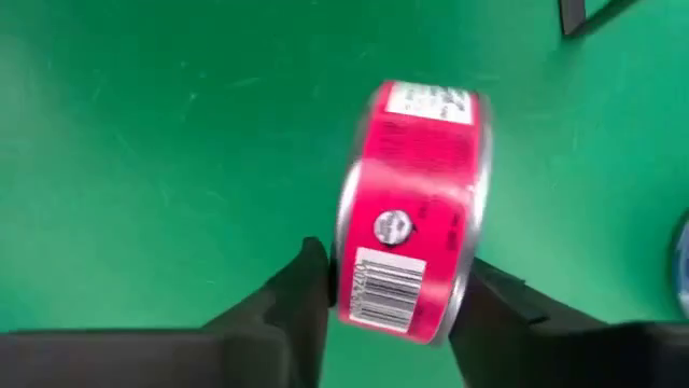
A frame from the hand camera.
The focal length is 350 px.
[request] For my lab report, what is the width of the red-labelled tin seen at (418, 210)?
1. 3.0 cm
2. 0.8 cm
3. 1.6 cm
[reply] 1
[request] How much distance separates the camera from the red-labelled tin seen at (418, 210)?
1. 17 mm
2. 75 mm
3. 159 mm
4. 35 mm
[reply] 2
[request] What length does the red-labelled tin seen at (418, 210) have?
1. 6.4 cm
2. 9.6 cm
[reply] 1
